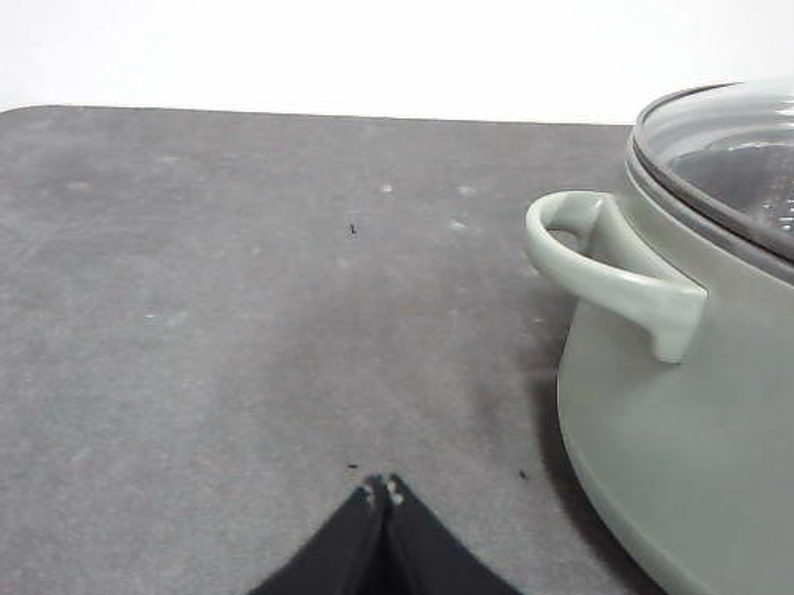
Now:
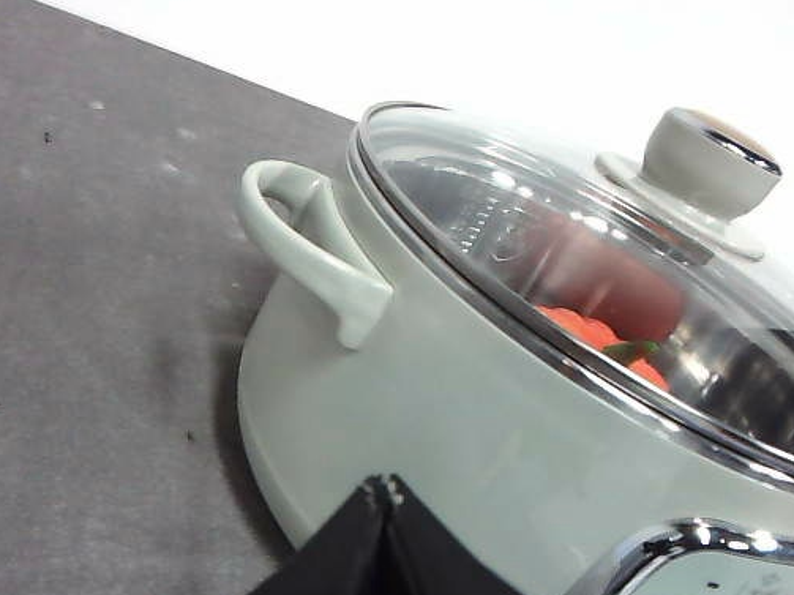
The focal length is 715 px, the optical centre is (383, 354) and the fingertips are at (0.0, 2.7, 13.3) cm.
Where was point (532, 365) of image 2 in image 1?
out of view
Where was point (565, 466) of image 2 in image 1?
out of view
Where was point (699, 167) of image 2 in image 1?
out of view
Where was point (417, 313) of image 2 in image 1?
[740, 311]
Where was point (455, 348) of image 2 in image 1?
out of view
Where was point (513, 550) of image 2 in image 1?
out of view
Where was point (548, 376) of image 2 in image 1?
out of view
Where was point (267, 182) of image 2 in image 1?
[549, 216]
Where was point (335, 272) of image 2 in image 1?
[637, 288]
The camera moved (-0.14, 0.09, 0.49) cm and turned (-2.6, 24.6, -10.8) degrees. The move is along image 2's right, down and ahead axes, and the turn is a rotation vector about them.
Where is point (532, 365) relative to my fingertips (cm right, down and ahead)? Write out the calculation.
In image 1: out of view, so can't triangulate
Depth by eye ≈ 18.7 cm
Right of the camera = (x − centre x) × depth ÷ focal length = (532 − 383) × 18.7 ÷ 715 = 3.9 cm
Down from the camera = (y − centre y) × depth ÷ focal length = (365 − 354) × 18.7 ÷ 715 = 0.3 cm
From the fingertips = (right, down, depth) − fingertips = (3.9, 0.3, 18.7) − (0.0, 2.7, 13.3) = (3.9, -2.4, 5.4) cm
Between the fingers? no
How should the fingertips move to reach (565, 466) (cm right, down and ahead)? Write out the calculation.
In image 1: out of view, so can't triangulate
Depth by eye ≈ 19.2 cm
Right of the camera = (x − centre x) × depth ÷ focal length = (565 − 383) × 19.2 ÷ 715 = 4.9 cm
Down from the camera = (y − centre y) × depth ÷ focal length = (466 − 354) × 19.2 ÷ 715 = 3.0 cm
From the fingertips = (right, down, depth) − fingertips = (4.9, 3.0, 19.2) − (0.0, 2.7, 13.3) = (4.9, 0.3, 5.9) cm
Between the fingers? no
